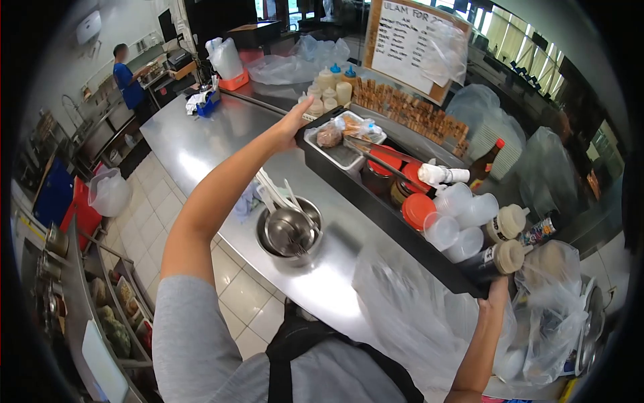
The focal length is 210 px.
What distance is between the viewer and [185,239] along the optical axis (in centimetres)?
20.2

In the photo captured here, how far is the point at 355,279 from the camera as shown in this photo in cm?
53.7

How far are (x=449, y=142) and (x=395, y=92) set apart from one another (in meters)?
0.26

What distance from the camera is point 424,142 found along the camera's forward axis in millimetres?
690

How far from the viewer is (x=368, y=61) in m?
0.59

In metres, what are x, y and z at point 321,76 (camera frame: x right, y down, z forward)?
(-0.014, -0.498, 0.710)

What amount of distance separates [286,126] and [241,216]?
1.368 ft

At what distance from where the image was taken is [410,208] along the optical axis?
32.5cm

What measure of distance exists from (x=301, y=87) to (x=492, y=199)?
4.052 ft

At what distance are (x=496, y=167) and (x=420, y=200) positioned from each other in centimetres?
75.8

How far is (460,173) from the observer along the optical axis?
343 millimetres

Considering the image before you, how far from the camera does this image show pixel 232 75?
0.99 m

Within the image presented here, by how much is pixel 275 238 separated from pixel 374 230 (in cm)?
27.5

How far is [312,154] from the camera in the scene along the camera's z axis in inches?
16.78

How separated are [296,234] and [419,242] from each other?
13.12 inches

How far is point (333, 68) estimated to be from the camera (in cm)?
72.7

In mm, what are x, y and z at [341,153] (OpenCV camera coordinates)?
(31, -91, 381)

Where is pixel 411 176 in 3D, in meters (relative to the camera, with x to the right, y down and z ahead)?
(0.158, -0.047, 0.353)
